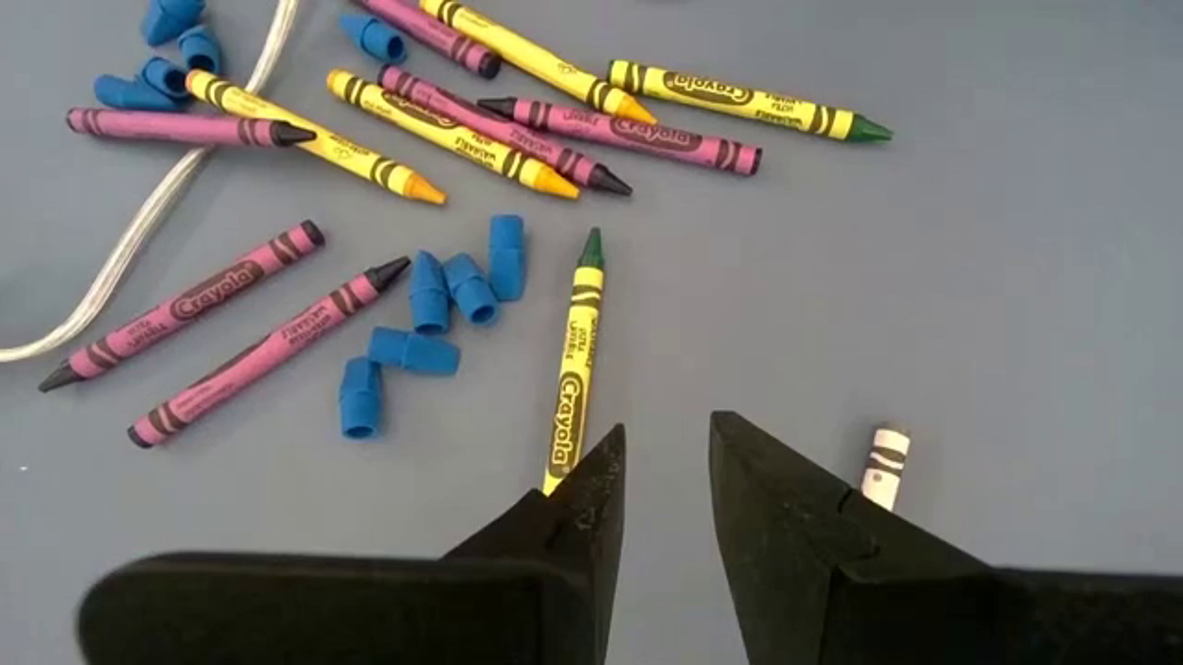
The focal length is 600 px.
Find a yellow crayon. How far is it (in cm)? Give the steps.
Location: (215, 91)
Edge pixels: (186, 78), (443, 200)
Size in the image = √((443 - 186)² + (200 - 78)²) = 284 px
Real size ≈ 9.2 cm
Depth = focal length · real size / size in the image = 600 · 9.2 / 284 = 19.4 cm
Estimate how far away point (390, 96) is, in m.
0.193
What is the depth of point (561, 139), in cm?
19.4
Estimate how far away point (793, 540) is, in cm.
6.6
